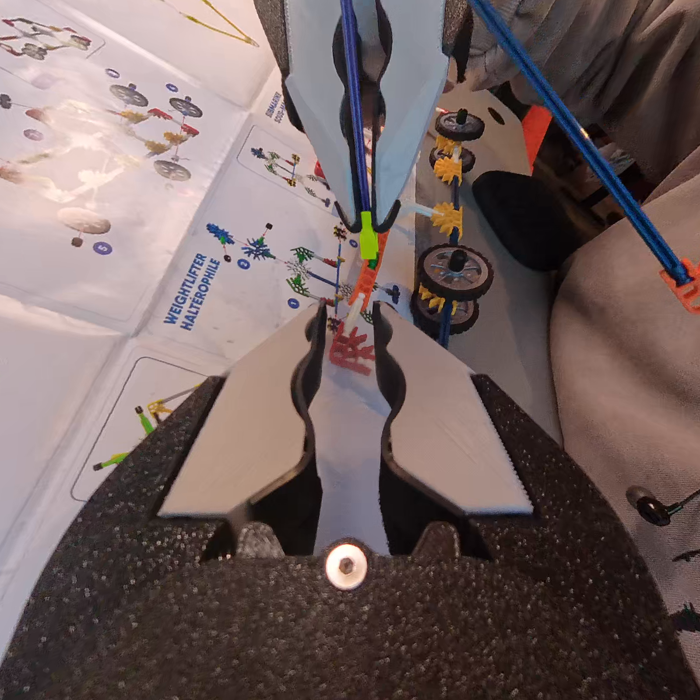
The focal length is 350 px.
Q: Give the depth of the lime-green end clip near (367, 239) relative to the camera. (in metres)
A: 0.141 metres
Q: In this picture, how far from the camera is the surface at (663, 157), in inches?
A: 11.9 inches
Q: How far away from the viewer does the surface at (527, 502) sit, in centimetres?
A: 6.5 centimetres
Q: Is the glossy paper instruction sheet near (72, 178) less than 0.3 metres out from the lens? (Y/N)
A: Y
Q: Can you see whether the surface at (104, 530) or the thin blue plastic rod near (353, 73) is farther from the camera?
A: the thin blue plastic rod near (353, 73)
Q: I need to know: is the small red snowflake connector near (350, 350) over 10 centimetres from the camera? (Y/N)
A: Y
